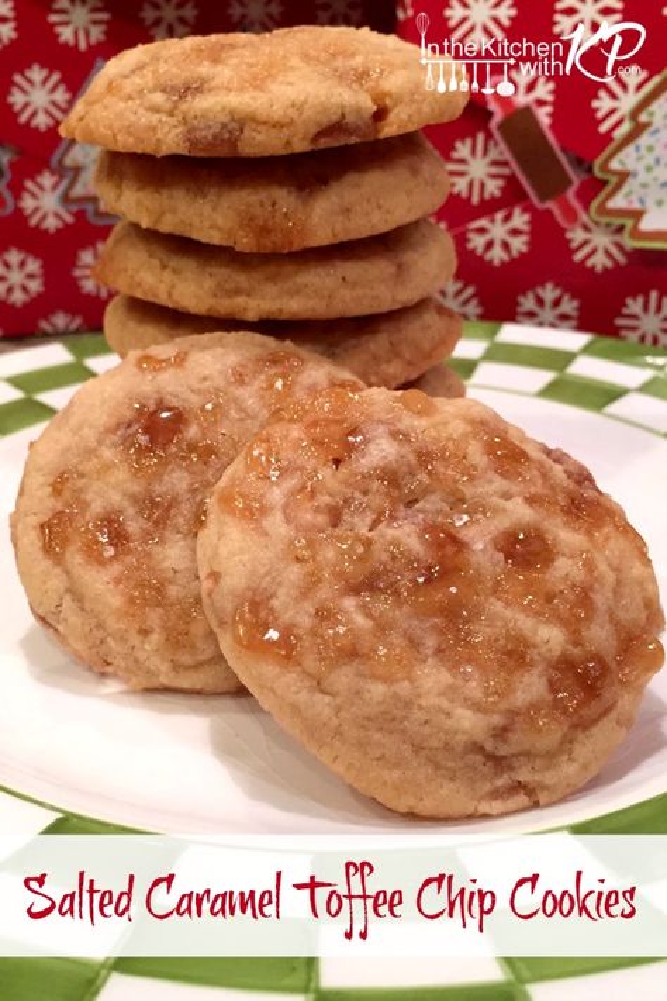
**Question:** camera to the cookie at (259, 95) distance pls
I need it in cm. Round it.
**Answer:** 31 cm

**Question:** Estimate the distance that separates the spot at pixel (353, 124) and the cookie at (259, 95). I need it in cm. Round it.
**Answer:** 2 cm

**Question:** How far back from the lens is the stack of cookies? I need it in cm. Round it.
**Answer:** 32 cm

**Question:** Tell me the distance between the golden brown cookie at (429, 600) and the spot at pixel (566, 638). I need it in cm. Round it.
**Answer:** 2 cm

